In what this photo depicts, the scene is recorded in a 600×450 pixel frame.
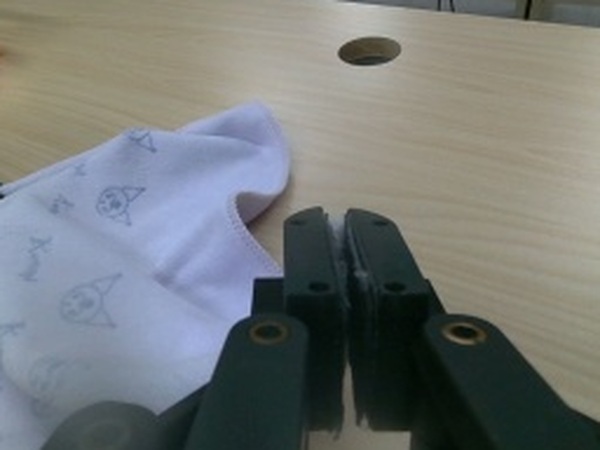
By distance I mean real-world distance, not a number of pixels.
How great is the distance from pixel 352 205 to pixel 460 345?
214 mm

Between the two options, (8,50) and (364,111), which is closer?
(364,111)

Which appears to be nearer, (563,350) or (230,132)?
(563,350)

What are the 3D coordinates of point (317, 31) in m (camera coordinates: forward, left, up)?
(0.439, -0.015, 0.167)

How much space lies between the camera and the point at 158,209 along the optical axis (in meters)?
0.272

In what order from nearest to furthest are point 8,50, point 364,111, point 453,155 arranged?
point 453,155
point 364,111
point 8,50

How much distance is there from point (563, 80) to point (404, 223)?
0.563 feet

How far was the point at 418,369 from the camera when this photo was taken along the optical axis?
72 mm

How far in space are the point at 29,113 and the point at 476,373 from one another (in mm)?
428

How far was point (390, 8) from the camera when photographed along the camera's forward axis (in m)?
0.454

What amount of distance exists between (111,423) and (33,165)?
33.9 centimetres

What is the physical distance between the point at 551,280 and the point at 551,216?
41 millimetres

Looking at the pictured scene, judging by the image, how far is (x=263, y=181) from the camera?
28.5 centimetres

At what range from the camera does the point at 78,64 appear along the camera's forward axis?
0.456 m

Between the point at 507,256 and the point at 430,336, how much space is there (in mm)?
189

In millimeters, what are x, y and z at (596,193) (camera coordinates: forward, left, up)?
(263, -152, 16)

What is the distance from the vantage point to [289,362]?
6.4cm

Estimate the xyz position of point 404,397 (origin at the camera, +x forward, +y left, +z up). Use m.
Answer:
(0.079, -0.016, -0.026)

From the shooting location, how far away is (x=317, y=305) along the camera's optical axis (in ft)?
0.255

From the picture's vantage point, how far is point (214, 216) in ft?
0.837

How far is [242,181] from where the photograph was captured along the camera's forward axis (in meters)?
0.283

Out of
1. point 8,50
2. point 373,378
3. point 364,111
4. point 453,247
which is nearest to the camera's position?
point 373,378
